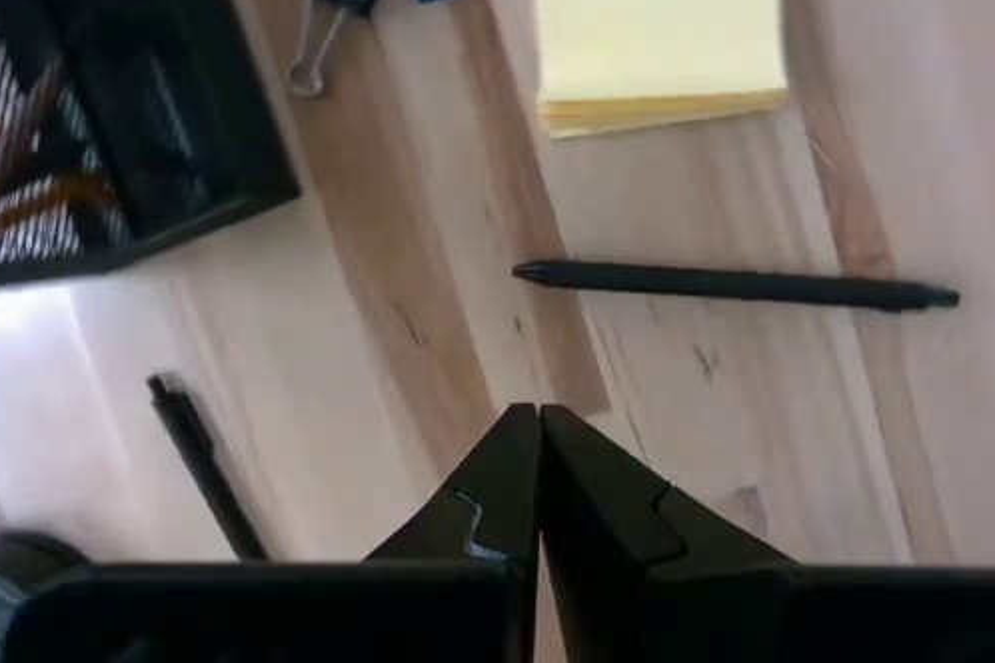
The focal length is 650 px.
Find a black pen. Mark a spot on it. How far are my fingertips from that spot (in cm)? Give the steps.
Where the fingertips would meet: at (550, 438), depth ≈ 11.0 cm
Black pen: at (888, 296), depth ≈ 21.1 cm
Forward = object depth - fingertip depth = 21.1 - 11.0 = 10.1 cm
Right of the fingertips ≈ 12.0 cm
Down from the fingertips ≈ -2.8 cm
Straight-line distance = √(forward² + right² + down²) = √(10.1² + 12.0² + (-2.8)²) = 15.9 cm
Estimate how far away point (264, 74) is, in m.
0.254
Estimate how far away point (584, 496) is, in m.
0.074
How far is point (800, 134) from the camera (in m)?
0.214
